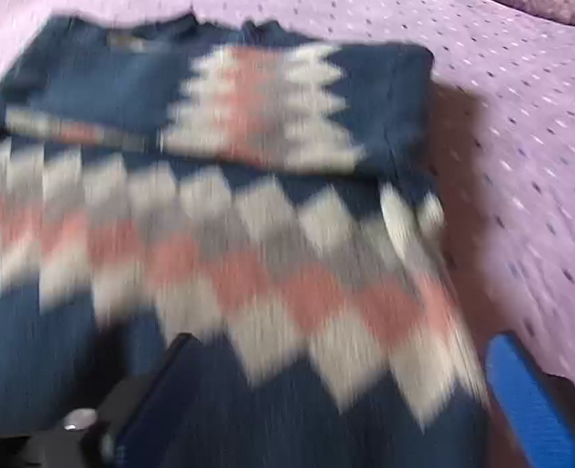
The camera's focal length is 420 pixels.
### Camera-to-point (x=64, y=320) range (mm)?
About 193 mm.

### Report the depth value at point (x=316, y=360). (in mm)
201 mm from the camera.

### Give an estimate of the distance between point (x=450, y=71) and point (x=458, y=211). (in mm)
Roughly 238 mm in a straight line.

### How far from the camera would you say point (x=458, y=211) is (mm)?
Roughly 304 mm from the viewpoint.

